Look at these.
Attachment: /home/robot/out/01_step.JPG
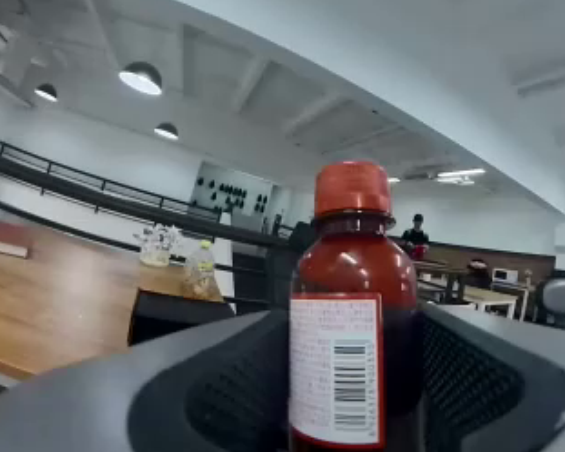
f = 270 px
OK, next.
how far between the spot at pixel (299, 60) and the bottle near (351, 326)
188 cm.
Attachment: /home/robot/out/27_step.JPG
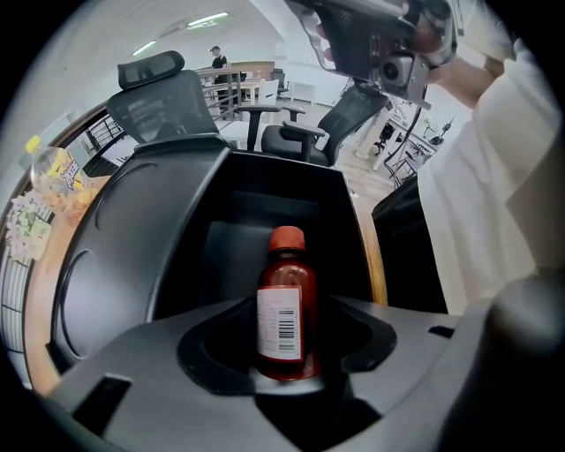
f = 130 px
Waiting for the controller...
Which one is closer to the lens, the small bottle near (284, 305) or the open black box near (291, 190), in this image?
The small bottle.
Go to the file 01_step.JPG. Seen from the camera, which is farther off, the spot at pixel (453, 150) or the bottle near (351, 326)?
The spot at pixel (453, 150).
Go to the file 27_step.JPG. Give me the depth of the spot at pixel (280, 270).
9 cm.
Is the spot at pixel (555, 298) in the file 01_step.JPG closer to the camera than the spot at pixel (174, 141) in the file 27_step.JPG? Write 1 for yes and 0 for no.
0
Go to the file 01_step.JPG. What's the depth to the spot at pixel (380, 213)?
8 cm.
